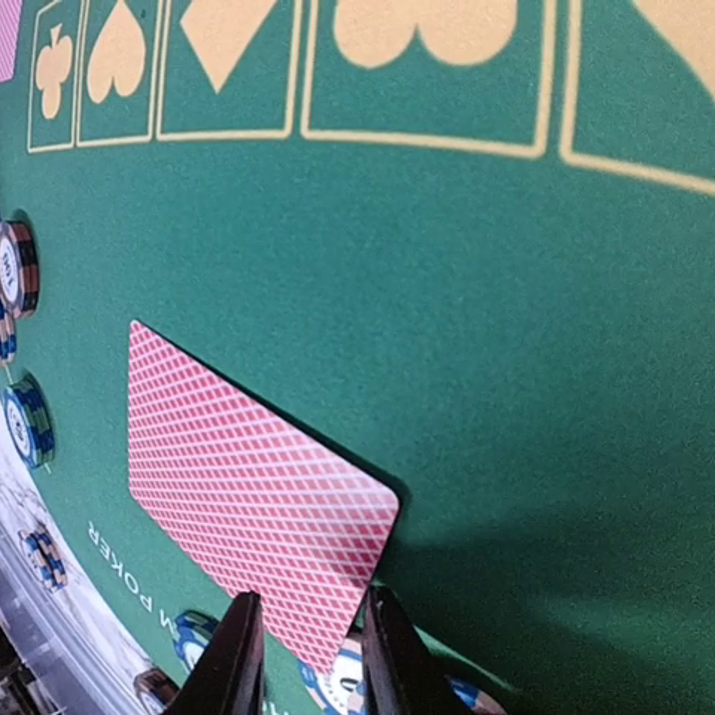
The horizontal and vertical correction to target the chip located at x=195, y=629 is 3.7 cm to the left and 5.7 cm down.
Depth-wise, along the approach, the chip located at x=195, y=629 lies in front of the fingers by 3.2 cm.
